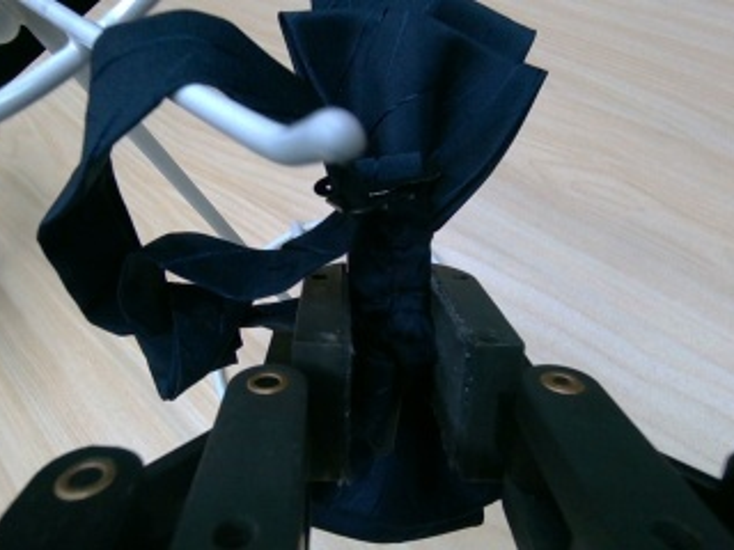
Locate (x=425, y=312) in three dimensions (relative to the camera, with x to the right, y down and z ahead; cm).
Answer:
(1.1, 0.7, 9.4)

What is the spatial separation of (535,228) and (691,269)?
0.071 m

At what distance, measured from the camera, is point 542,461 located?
0.064 metres

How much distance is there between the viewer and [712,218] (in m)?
0.243

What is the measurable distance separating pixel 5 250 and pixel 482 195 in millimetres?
339

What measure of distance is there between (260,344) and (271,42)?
0.797 ft

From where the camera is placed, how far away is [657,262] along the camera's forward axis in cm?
24.0

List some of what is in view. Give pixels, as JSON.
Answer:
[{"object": "dark navy bow tie", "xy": [395, 138]}]

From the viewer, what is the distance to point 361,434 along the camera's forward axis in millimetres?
92

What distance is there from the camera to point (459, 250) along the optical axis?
26.5cm

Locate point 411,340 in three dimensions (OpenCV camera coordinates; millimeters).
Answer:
(8, 12, 92)

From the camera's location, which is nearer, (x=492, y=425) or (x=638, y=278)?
(x=492, y=425)

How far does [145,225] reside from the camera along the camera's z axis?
0.327 m

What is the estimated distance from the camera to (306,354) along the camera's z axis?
0.076m

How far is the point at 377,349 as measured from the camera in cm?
9.3

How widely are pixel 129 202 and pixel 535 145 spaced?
268mm

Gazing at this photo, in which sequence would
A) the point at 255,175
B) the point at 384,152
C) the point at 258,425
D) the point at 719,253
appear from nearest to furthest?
the point at 258,425
the point at 384,152
the point at 719,253
the point at 255,175

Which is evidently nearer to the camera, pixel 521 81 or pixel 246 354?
pixel 521 81
